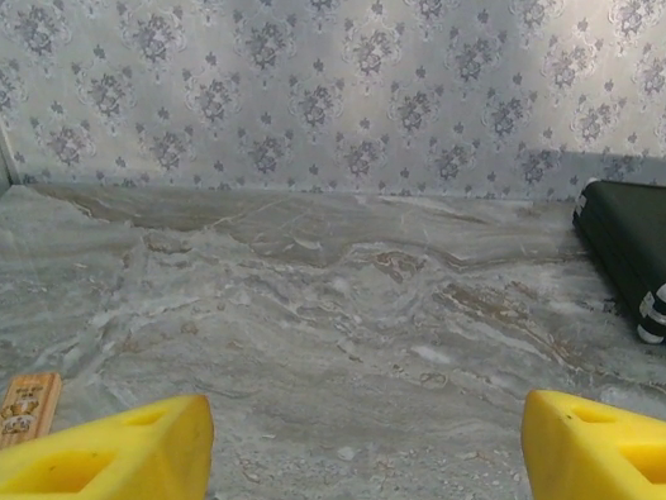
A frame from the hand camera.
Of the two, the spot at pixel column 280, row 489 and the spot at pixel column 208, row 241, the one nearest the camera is the spot at pixel column 280, row 489.
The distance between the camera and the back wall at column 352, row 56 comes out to 54 cm.
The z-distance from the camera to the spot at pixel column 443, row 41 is 54 cm.
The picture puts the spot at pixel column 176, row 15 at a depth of 51 cm.
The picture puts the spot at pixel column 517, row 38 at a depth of 54 cm.
